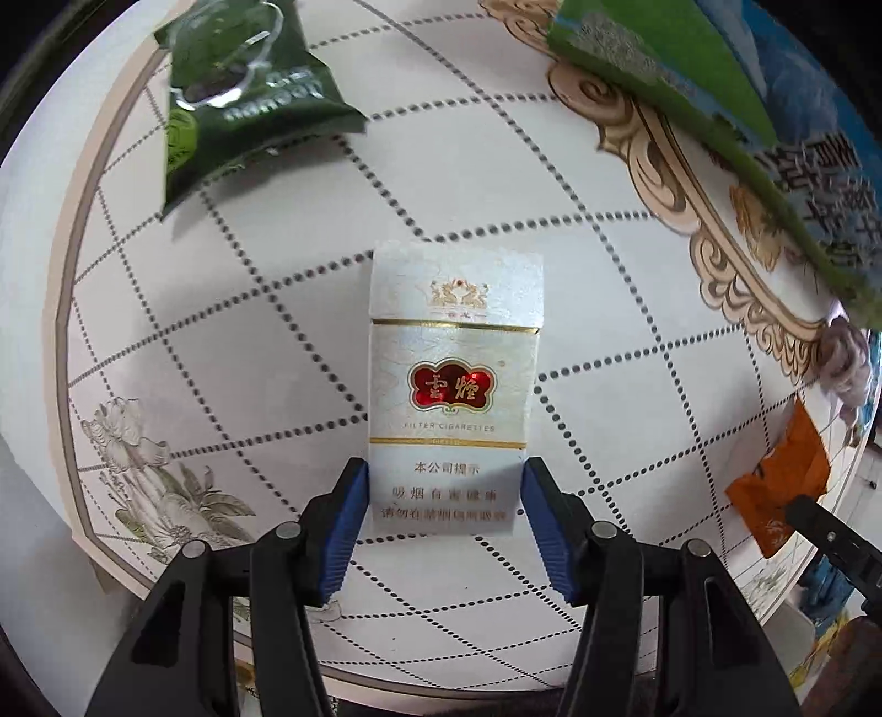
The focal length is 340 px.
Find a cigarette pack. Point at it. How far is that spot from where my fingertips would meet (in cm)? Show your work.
Where the fingertips would meet: pixel (442, 462), depth ≈ 13.1 cm
Cigarette pack: pixel (453, 397), depth ≈ 10.0 cm
Forward = object depth - fingertip depth = 10.0 - 13.1 = -3.1 cm
Right of the fingertips ≈ 0.3 cm
Down from the fingertips ≈ -2.8 cm
Straight-line distance = √(forward² + right² + down²) = √((-3.1)² + 0.3² + (-2.8)²) = 4.2 cm
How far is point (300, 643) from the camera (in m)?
0.038
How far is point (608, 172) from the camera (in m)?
0.095
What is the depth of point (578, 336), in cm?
10.7
